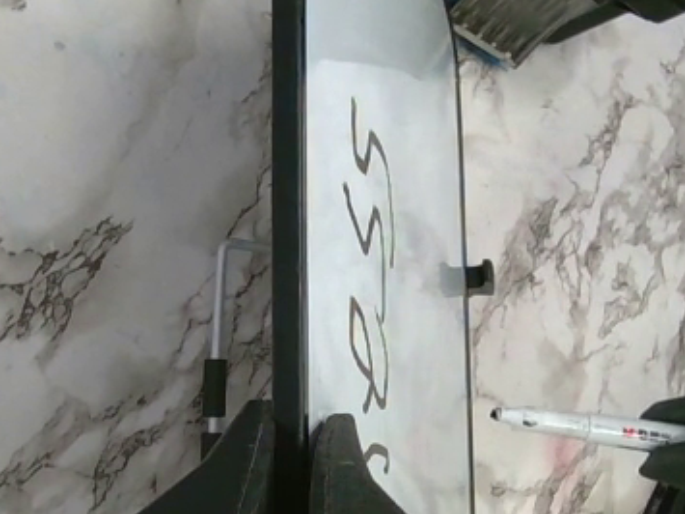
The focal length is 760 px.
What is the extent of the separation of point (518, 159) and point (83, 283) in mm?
303

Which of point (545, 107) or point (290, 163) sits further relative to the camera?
point (545, 107)

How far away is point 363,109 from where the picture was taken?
18.9 cm

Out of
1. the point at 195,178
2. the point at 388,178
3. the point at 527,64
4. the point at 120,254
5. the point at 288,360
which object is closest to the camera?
the point at 288,360

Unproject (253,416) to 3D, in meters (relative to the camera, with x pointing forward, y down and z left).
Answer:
(0.136, 0.029, 0.016)

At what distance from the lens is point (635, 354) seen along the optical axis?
1.800 ft

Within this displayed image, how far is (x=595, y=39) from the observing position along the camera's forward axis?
58.9 cm

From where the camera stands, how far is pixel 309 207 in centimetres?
14.1

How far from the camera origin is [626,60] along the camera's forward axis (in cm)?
61.1

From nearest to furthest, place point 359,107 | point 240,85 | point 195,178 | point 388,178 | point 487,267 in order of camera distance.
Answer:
point 359,107, point 388,178, point 195,178, point 240,85, point 487,267

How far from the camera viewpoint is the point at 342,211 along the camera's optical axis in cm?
16.4

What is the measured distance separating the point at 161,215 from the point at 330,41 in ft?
0.649

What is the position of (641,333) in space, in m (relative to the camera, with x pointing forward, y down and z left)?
(0.558, 0.057, -0.221)

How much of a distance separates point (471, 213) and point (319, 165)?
13.00 inches

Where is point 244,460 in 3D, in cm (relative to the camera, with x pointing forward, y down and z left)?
(11.0, 3.0, 1.5)

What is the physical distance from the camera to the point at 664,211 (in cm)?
60.6

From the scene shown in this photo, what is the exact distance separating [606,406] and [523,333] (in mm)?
96

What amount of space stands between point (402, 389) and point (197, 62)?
0.222 metres

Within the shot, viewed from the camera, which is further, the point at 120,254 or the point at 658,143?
the point at 658,143

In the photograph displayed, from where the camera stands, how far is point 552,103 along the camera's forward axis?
542mm

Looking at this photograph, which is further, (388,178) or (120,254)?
(120,254)

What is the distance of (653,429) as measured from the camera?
0.767 ft

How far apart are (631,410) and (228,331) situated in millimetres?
326
